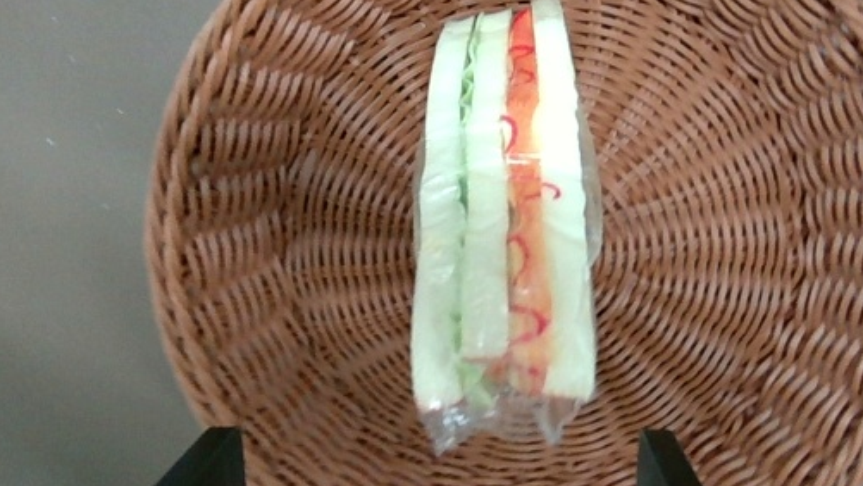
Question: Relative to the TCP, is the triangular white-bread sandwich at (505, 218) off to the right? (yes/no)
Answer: Yes

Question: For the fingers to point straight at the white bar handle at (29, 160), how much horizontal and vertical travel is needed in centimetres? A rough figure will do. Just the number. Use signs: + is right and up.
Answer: Not in the image

